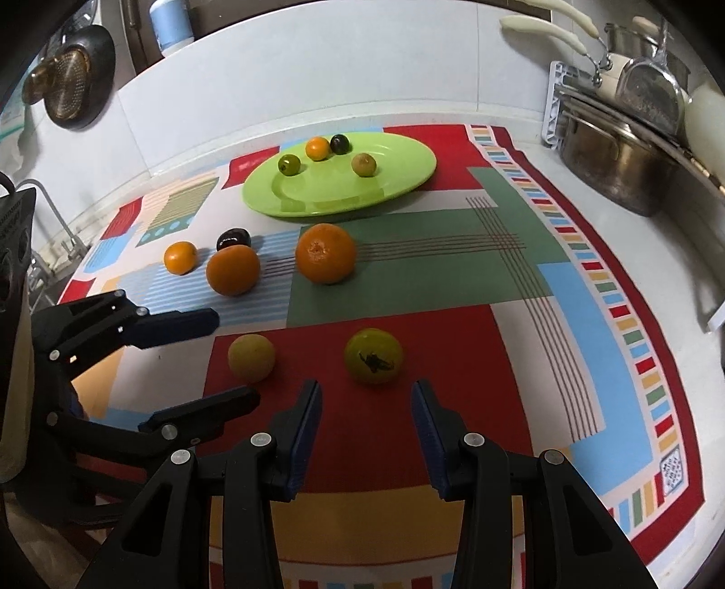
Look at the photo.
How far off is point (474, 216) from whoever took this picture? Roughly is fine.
Its depth is about 23 cm.
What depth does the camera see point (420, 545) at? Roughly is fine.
9 cm, roughly.
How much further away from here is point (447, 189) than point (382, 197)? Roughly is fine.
4 cm, approximately.
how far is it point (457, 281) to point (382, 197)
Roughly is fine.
It comes to 10 cm.
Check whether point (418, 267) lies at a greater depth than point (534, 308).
yes
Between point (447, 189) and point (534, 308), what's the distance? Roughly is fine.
Around 16 cm.
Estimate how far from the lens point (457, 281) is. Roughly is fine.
Roughly 18 cm from the viewpoint.
